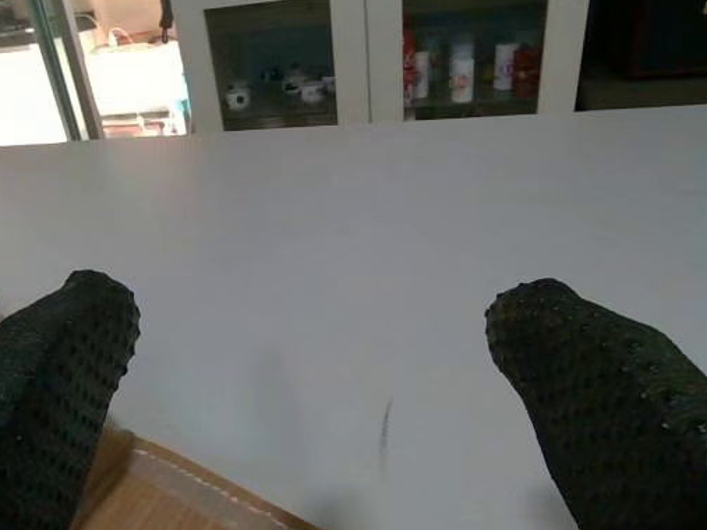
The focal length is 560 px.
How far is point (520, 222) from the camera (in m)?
0.348
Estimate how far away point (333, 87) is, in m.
1.047
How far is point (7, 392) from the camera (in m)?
0.065
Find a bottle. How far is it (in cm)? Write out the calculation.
Pixel: (463, 48)
Edge pixels: (462, 36), (462, 102)
Apparent size = 102 − 36 = 66 px
Actual size ≈ 11.1 cm
Distance from the camera = focal length × actual size ÷ apparent size = 560 × 11.1 ÷ 66 = 94.2 cm
